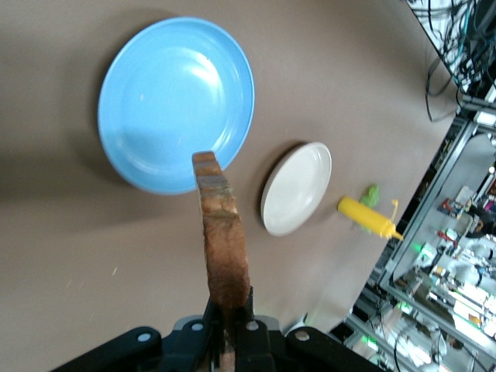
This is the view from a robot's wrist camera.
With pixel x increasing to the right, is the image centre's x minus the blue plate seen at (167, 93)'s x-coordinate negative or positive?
positive
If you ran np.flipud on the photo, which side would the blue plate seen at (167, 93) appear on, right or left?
left
